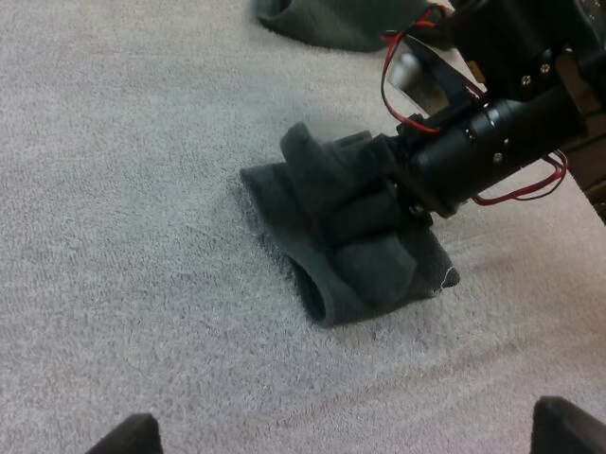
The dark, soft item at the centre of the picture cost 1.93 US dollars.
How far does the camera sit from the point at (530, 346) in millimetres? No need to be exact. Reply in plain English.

The estimated depth of the point at (530, 346) from the camera is 460 millimetres.

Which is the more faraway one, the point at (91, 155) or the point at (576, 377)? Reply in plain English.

Comparing the point at (576, 377) and the point at (91, 155), the more distant object is the point at (576, 377).

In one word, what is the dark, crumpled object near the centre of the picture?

Cloth

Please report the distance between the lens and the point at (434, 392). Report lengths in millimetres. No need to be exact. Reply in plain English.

Along the camera's viewing axis, the point at (434, 392) is 391 millimetres out.

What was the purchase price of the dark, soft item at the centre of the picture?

1.93 US dollars

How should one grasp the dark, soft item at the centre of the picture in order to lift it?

Pinch a raised fold gently.

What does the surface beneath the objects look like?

The surface is light grey and has a fine, carpet-like texture.

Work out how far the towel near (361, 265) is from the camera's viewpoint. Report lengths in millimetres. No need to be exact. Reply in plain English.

The z-distance from the camera to the towel near (361, 265) is 382 millimetres.

